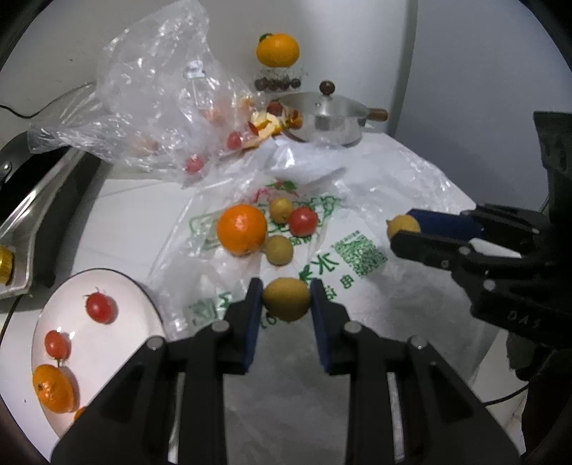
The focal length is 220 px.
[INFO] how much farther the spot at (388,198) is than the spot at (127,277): 3 in
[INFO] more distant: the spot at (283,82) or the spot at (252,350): The spot at (283,82)
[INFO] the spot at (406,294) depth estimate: 7 in
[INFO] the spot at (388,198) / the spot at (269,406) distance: 9 in
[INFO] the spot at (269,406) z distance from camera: 4 in
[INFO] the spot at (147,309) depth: 5 in
